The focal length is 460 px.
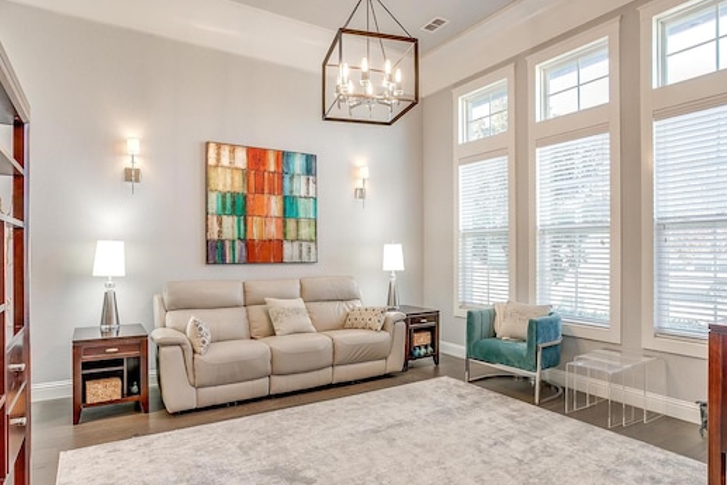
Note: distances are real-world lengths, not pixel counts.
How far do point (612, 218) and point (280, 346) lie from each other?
3.14m

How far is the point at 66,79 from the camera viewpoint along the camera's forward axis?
13.5 ft

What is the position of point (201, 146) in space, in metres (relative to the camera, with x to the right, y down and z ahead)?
(-1.66, -0.97, 4.73)

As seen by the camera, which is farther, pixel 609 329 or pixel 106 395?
pixel 609 329

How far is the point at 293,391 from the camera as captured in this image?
4.19m

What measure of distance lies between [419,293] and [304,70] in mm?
3161

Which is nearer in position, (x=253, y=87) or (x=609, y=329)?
(x=609, y=329)

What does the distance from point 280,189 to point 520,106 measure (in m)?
2.73

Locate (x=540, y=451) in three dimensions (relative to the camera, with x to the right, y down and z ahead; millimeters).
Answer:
(1138, 1352, 2989)

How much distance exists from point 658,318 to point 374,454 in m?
2.64

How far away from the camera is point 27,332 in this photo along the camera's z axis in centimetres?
181

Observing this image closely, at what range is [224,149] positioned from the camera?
4.80 m

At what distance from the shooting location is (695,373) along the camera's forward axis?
11.8 ft

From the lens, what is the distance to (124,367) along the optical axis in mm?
3639

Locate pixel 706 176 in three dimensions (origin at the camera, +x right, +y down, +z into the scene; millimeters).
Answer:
(2585, -495, 3610)

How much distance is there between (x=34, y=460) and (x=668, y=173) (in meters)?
5.01

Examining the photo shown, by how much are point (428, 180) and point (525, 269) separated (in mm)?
1910

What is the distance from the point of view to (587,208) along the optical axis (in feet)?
14.6

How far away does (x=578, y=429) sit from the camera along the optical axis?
3.40 metres

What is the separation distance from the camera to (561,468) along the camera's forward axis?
275 centimetres

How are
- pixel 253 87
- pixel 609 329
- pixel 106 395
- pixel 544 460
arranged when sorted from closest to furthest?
pixel 544 460, pixel 106 395, pixel 609 329, pixel 253 87

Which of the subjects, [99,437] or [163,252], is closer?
[99,437]

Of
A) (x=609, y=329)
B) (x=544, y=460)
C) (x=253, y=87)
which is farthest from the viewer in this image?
(x=253, y=87)
